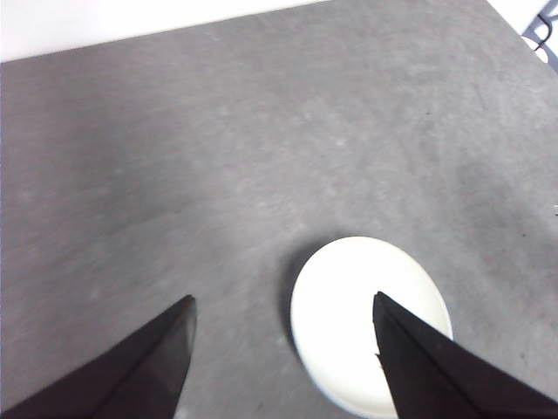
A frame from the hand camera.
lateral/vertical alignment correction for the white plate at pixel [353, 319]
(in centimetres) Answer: In the wrist camera view, aligning the jaws with the white plate at pixel [353, 319] takes a move of 8.0 cm to the right and 21.8 cm down.
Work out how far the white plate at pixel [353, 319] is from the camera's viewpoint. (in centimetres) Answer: Relative to the camera, the white plate at pixel [353, 319] sits at a depth of 47.4 cm.
